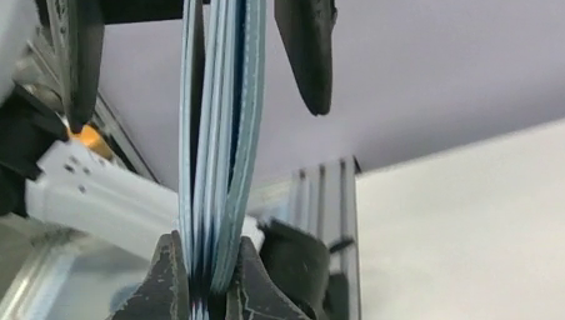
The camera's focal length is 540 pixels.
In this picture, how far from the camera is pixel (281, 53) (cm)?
68.8 centimeters
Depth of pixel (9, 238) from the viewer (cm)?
285.5 centimeters
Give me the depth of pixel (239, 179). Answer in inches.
4.1 inches
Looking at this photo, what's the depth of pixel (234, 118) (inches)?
4.4 inches
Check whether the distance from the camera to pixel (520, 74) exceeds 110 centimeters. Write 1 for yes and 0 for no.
0
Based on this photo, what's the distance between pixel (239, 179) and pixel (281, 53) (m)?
0.599 meters
